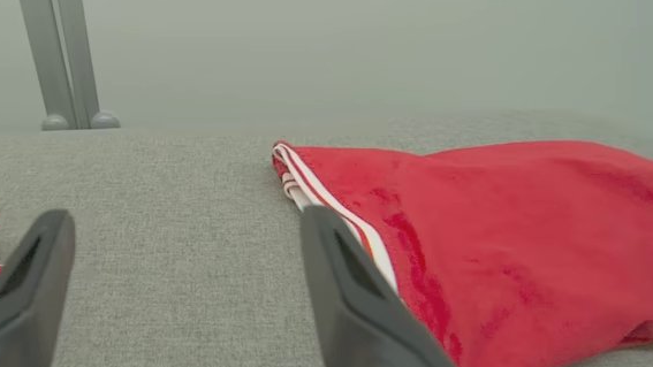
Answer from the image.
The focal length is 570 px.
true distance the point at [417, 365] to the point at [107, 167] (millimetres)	344
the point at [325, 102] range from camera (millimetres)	778
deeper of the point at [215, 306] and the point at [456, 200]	point at [456, 200]
